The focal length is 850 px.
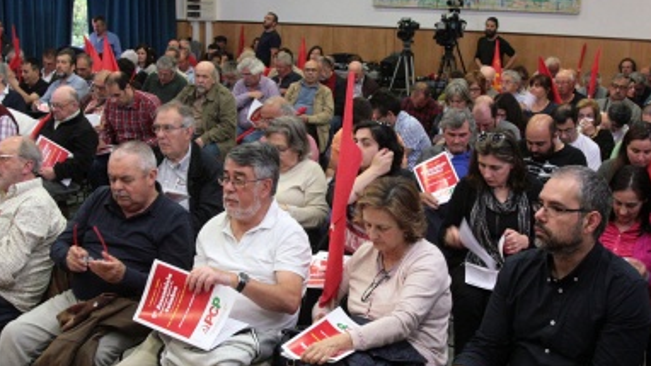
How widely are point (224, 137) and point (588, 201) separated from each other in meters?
4.62

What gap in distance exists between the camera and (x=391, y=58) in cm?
1134

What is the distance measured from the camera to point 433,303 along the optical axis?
276cm

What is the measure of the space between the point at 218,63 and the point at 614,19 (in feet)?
18.4

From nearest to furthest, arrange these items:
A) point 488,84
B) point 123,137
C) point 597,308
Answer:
1. point 597,308
2. point 123,137
3. point 488,84

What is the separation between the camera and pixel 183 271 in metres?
2.96

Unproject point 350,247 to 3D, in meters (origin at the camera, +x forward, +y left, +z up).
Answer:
(3.79, -0.11, -0.29)

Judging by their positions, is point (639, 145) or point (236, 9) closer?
point (639, 145)

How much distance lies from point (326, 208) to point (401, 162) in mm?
483

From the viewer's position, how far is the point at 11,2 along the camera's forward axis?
457 inches

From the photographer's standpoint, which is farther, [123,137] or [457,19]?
[457,19]

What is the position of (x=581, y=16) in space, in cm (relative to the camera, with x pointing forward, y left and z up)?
(1215, -367, 239)

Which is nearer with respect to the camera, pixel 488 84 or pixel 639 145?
pixel 639 145

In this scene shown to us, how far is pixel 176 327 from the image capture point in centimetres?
287

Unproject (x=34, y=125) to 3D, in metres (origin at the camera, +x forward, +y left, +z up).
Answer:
(5.84, 1.95, 0.39)

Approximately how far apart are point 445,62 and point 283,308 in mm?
8868

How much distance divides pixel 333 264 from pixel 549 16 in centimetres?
1028

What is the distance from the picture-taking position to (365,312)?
9.46 ft

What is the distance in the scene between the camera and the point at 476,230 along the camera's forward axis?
3461mm

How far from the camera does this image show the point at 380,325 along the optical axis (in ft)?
8.79

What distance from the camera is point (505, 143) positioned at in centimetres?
340

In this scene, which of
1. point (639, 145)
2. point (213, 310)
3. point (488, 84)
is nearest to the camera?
point (213, 310)

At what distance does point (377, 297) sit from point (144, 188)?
98 cm
